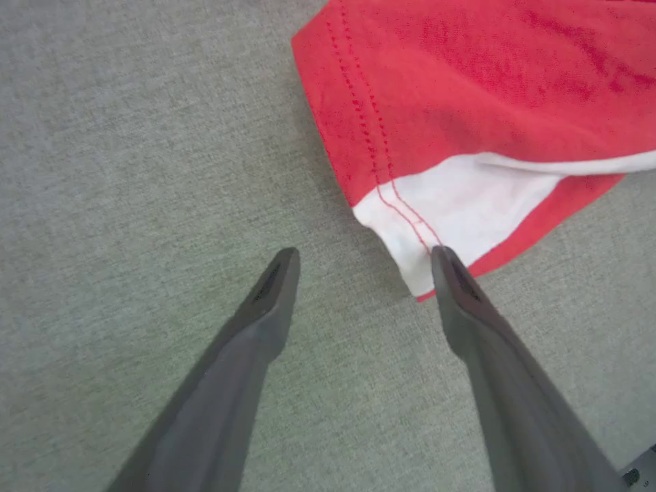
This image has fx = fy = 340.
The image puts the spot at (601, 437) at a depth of 15.2 cm.
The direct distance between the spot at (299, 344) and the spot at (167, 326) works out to 4.6 cm.
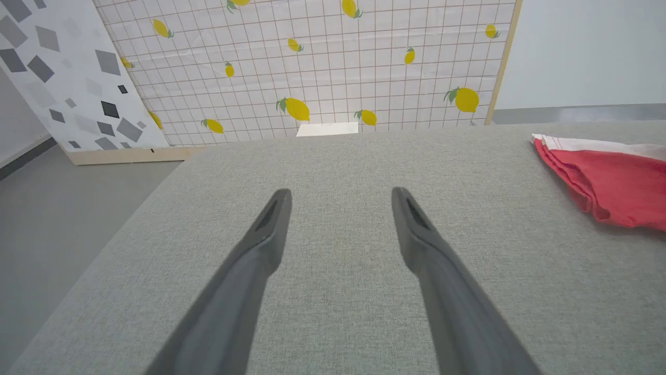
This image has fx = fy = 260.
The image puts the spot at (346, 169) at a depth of 34.1 cm.
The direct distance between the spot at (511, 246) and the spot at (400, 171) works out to 14.3 cm.
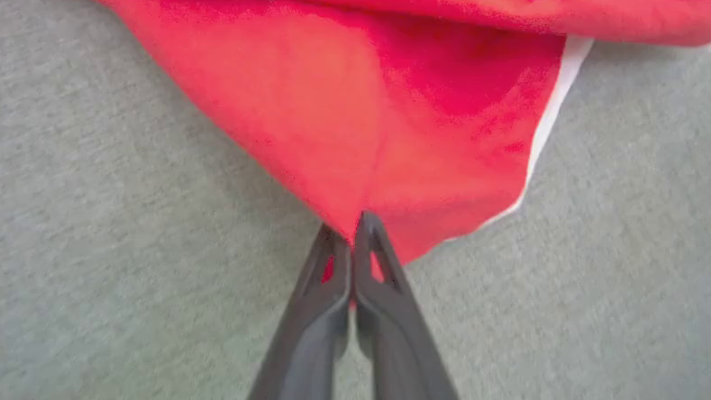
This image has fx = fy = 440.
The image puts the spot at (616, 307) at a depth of 17.7 cm.
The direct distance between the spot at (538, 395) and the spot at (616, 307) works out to 4.8 cm.
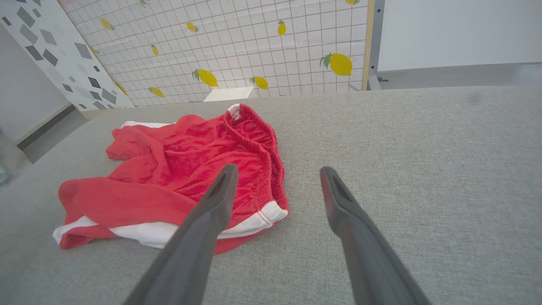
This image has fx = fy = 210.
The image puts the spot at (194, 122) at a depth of 31.9 cm.
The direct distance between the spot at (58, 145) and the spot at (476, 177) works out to 74.1 cm.
